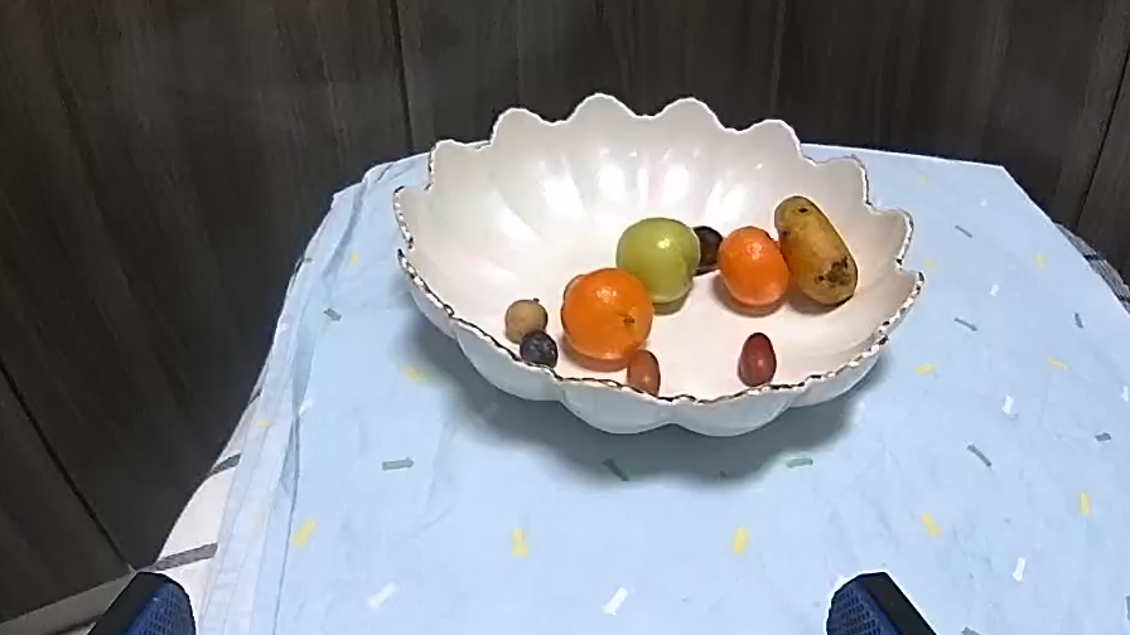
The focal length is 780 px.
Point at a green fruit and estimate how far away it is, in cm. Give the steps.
Position in the image: (656, 250)
Opposite edges: (631, 225), (690, 282)
Size in the image = √((690 − 631)² + (282 − 225)²) = 82 px
Actual size ≈ 4.5 cm
Depth = focal length × actual size / size in the image = 780 × 4.5 / 82 = 42.8 cm
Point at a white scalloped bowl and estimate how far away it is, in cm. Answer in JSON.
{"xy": [522, 209], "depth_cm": 48.5}
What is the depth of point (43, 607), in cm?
71.7
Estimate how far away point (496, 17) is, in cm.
60.9
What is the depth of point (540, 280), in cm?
45.9
